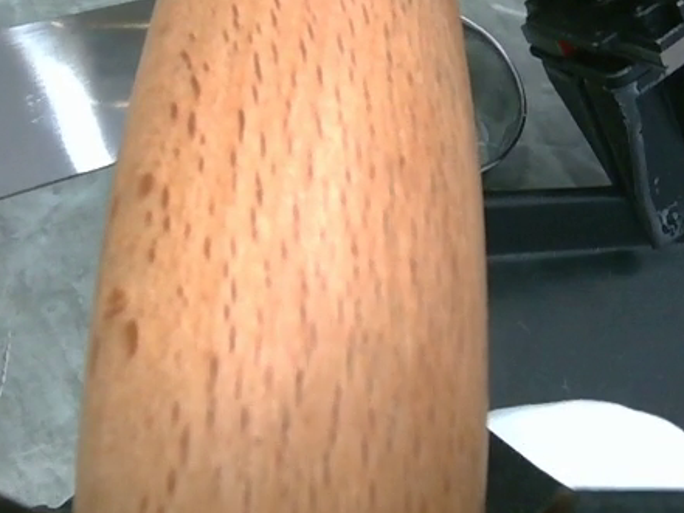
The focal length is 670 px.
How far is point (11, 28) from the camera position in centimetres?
26.8

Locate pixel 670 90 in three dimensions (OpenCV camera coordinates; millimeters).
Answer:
(106, -54, 213)

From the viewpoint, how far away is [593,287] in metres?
0.252

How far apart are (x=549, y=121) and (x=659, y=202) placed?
6.9 cm

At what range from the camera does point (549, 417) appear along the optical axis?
0.729 ft

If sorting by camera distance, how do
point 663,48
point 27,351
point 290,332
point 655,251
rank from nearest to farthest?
point 290,332
point 663,48
point 27,351
point 655,251

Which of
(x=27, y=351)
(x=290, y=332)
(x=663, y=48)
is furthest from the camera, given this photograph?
(x=27, y=351)

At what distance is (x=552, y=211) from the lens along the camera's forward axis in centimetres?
24.1

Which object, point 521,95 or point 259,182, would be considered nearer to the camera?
point 259,182

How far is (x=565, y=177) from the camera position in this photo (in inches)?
10.86

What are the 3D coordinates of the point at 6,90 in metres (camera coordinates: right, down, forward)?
(-0.122, -0.060, 0.255)

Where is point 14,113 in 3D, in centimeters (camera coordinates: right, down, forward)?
(-11.7, -5.1, 25.1)

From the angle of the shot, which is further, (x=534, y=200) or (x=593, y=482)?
(x=534, y=200)

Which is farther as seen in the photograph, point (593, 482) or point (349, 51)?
point (593, 482)

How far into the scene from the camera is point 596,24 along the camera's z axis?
19.9cm

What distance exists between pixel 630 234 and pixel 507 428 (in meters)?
0.097

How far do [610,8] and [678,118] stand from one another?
5.1 centimetres

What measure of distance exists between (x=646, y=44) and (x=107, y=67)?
19.3 centimetres

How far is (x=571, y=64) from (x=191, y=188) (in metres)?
0.196

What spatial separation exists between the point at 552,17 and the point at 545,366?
0.118 metres

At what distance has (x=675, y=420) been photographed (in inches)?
9.12

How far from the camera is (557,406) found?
0.739 ft

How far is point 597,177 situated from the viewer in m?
0.279
